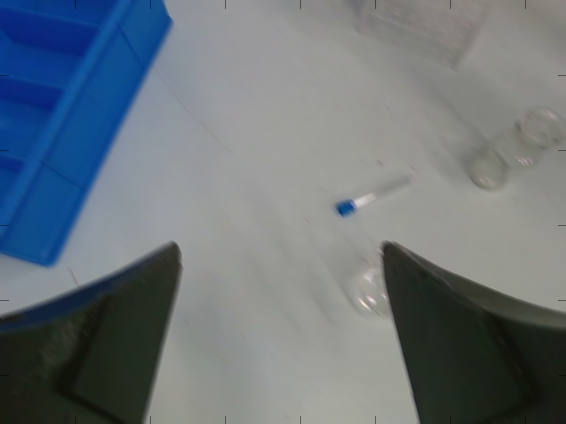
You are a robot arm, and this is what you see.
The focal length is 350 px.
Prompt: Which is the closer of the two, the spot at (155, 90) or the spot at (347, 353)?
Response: Checking the spot at (155, 90) against the spot at (347, 353), the one with less depth is the spot at (347, 353).

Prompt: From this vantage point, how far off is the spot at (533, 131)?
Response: The spot at (533, 131) has a depth from the camera of 0.288 metres.

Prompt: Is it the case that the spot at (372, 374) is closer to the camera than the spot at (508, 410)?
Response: No

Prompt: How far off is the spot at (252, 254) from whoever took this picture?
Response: From the viewpoint of this photo, the spot at (252, 254) is 0.347 metres away.

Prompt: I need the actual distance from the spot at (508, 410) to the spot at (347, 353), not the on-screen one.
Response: Straight-line distance, the spot at (508, 410) to the spot at (347, 353): 0.260 metres.

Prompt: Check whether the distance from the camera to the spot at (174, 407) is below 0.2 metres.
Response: No

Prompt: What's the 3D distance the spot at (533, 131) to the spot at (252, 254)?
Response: The vector from the spot at (533, 131) to the spot at (252, 254) has a length of 0.273 metres.

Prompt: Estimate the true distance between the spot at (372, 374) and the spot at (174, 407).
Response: Taking depth into account, the spot at (372, 374) and the spot at (174, 407) are 0.179 metres apart.

